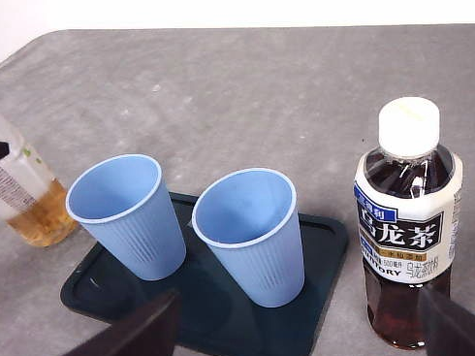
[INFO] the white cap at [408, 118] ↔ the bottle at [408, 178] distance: 0.03 meters.
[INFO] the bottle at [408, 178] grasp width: 0.06 meters.
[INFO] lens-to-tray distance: 0.38 meters.
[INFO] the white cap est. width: 0.03 meters.
